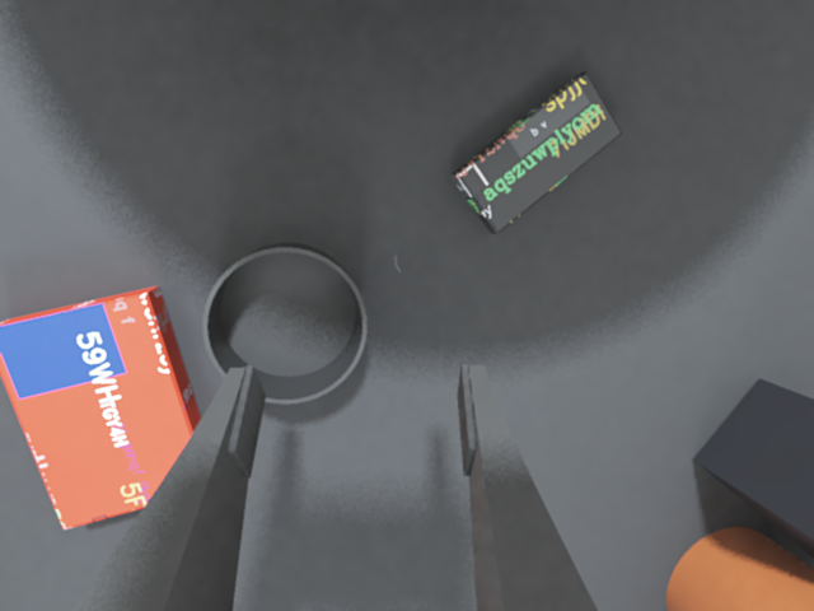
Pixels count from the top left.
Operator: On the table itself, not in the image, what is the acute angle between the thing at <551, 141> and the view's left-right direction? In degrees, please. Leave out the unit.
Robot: 38
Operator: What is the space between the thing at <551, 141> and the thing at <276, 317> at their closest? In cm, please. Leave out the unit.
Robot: 4.4
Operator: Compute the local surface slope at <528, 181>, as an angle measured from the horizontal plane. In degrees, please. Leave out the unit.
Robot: 0
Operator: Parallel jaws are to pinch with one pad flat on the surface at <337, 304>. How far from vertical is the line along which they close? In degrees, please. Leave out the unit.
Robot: 0
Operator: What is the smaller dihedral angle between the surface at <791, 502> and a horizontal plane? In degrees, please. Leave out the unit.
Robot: 90
